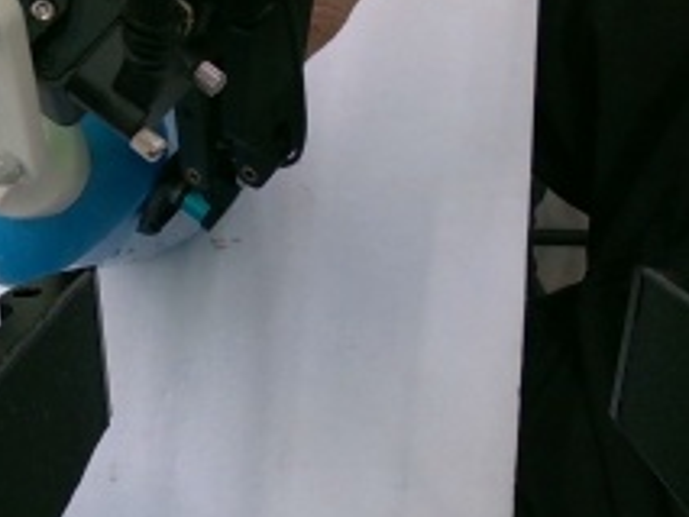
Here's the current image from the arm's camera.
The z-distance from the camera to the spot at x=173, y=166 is 22.0 cm.
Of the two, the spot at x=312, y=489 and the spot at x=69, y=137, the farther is the spot at x=312, y=489.
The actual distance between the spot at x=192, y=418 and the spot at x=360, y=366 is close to 9.7 cm.
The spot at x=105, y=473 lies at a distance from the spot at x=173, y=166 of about 23.5 cm.
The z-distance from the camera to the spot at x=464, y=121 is 37.5 cm.
